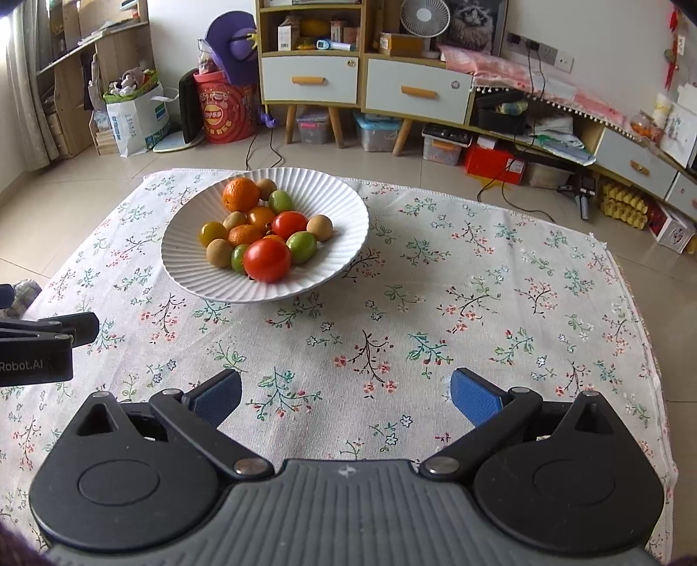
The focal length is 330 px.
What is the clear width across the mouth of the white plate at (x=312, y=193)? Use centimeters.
19.4 cm.
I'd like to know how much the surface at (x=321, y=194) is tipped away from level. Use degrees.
29 degrees.
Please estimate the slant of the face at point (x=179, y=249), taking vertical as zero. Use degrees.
61 degrees.
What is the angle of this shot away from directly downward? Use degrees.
41 degrees.
